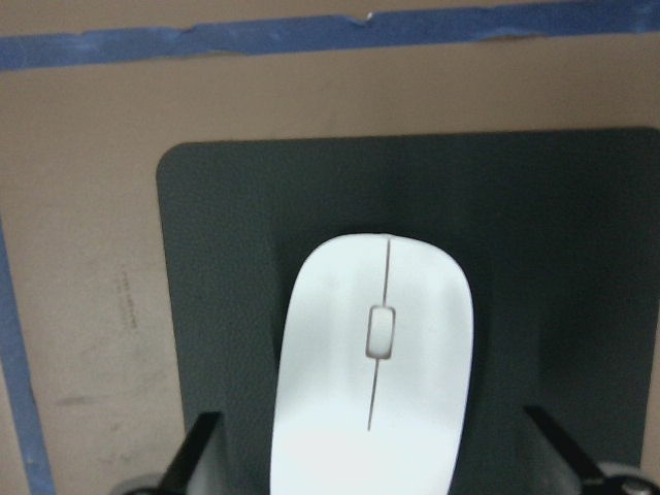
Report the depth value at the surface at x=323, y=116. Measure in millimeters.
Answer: 149 millimeters.
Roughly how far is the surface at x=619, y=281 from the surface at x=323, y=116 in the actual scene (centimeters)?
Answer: 11.1 centimeters.
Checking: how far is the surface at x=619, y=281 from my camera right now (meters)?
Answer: 0.157 meters.
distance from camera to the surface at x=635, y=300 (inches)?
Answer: 6.2 inches.
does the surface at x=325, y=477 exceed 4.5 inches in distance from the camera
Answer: Yes.
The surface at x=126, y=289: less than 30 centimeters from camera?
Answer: Yes.
